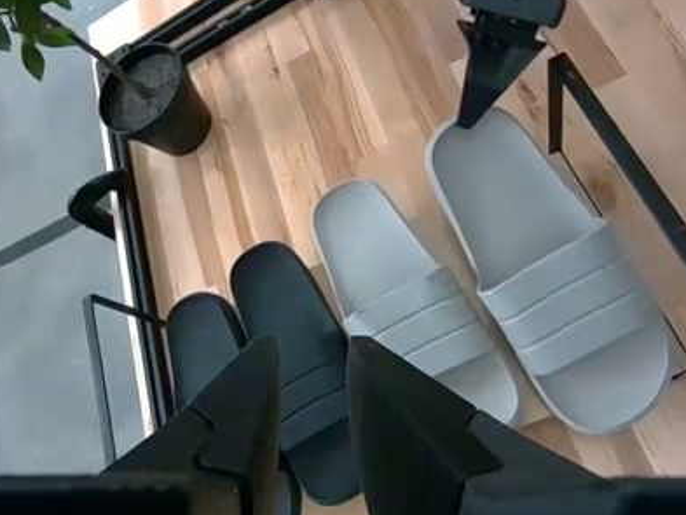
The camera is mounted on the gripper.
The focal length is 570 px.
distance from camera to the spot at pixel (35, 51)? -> I'd estimate 48.2cm.
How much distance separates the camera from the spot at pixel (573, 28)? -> Roughly 60.2cm.
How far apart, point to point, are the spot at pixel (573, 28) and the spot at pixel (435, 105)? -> Somewhere around 15.0cm.
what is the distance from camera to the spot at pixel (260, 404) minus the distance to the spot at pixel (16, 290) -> Just about -193.5cm.
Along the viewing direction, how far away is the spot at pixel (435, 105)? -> Roughly 62.8cm from the viewpoint.
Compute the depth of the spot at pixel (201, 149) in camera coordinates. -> Its depth is about 72.2cm.
